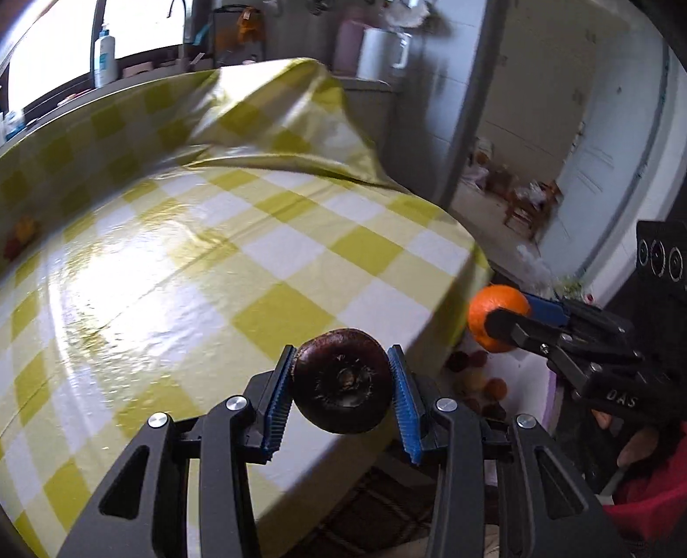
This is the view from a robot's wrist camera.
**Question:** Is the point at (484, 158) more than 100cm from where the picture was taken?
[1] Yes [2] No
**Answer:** 1

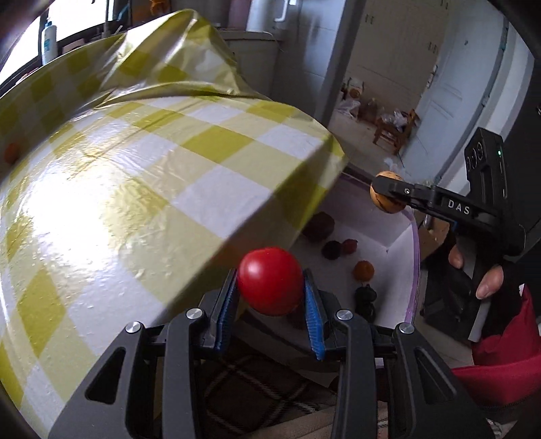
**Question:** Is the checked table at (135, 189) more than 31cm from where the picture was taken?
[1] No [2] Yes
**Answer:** 1

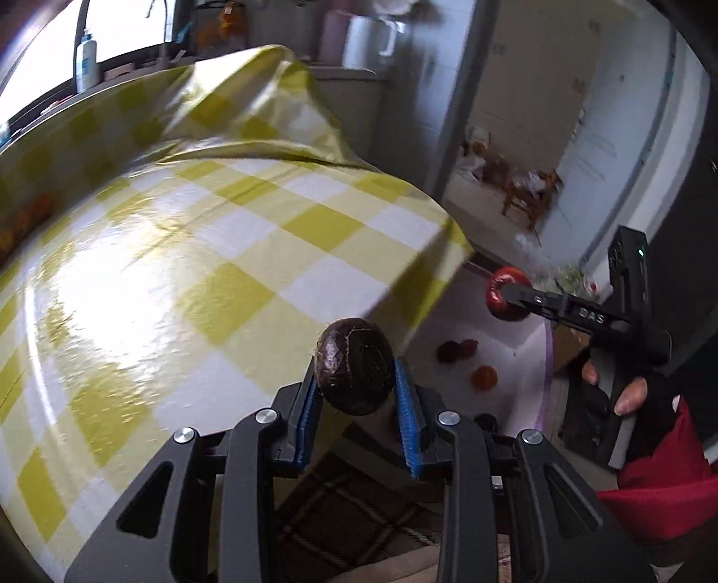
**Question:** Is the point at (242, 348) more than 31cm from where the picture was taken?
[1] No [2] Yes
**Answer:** 1

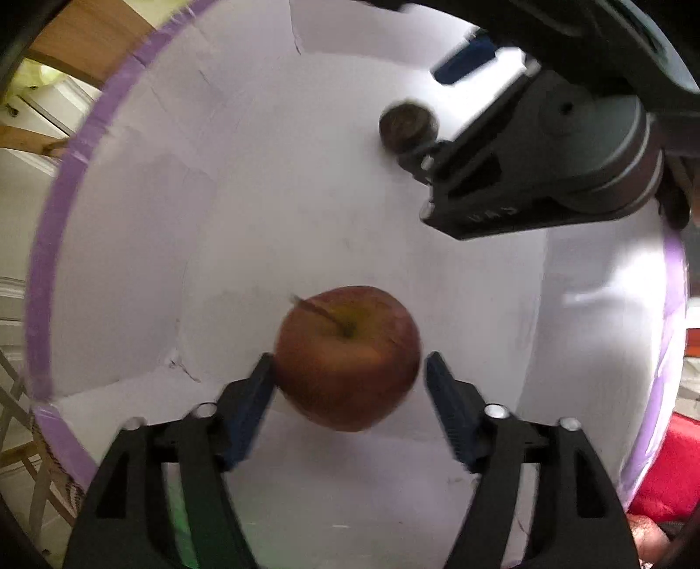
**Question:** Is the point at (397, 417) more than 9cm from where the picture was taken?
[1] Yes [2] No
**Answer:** 1

